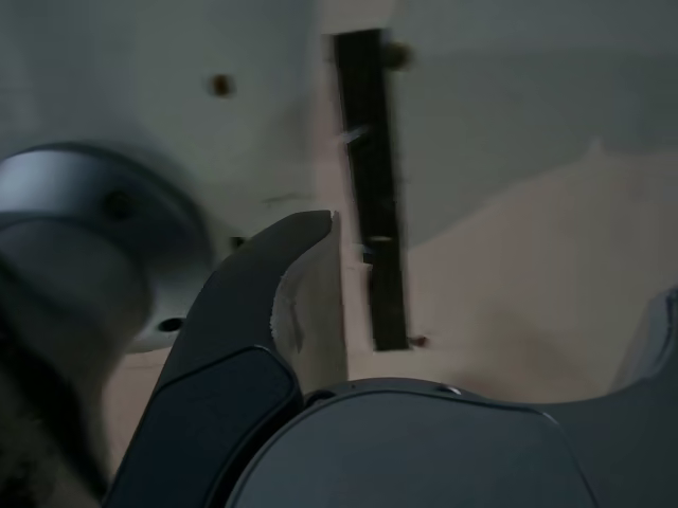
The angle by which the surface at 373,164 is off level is 1 degree.
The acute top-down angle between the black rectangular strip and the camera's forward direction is 12 degrees.
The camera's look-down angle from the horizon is 58 degrees.
